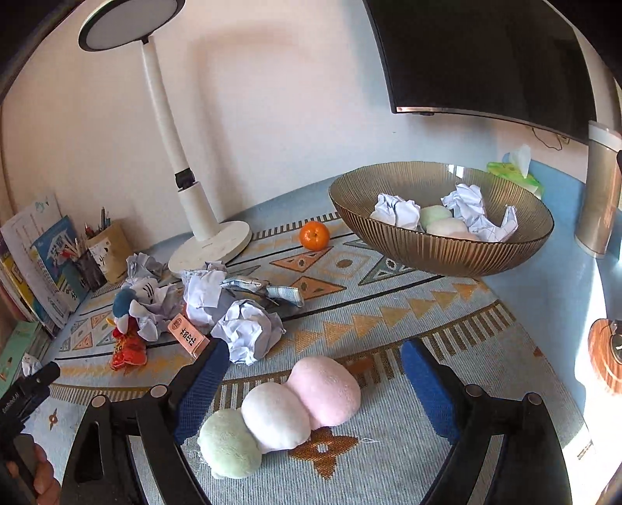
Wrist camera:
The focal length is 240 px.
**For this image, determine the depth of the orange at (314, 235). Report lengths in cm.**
Roughly 29.4 centimetres.

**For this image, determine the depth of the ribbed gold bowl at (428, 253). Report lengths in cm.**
Roughly 16.0 centimetres.

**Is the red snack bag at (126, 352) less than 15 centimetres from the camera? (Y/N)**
N.

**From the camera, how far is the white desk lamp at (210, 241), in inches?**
Roughly 15.0 inches.

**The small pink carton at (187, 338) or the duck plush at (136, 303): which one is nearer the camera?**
The small pink carton.

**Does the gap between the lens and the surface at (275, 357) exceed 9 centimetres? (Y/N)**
Y.

